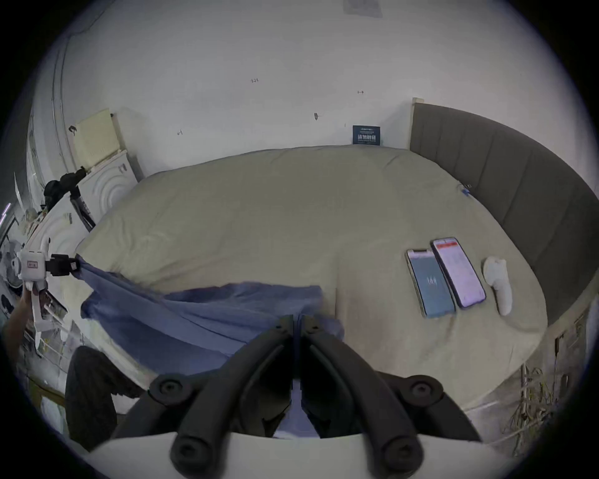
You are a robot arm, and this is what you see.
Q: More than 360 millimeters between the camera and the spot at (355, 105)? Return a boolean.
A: true
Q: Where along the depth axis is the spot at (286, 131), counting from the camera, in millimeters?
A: 971 millimeters, roughly.
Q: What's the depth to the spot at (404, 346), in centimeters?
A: 19.6 centimeters or so.
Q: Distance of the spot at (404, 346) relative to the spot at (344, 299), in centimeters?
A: Estimated: 12.2 centimeters.
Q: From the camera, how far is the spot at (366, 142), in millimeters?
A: I'd estimate 970 millimeters.
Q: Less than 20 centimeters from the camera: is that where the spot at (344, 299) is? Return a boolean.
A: false
